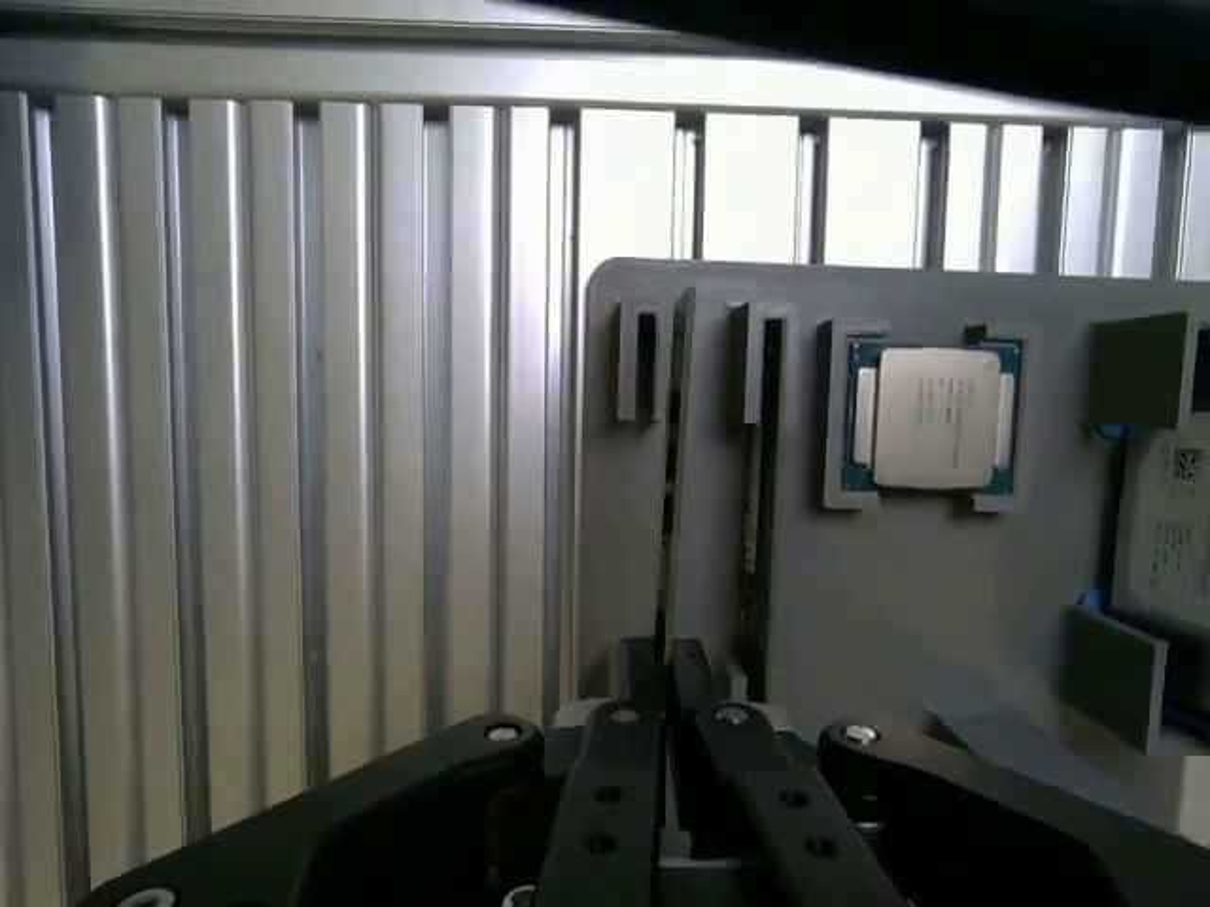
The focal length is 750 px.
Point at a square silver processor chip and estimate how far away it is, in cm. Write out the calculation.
Position in the image: (938, 395)
Edge pixels: (936, 348), (936, 488)
Size in pixels = 488 - 348 = 140 px
Physical size ~ 4.2 cm
Depth = focal length * physical size / size in pixels = 750 * 4.2 / 140 = 22.5 cm
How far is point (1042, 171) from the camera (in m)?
0.24
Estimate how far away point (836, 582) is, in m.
0.24
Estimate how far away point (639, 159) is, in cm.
23.7
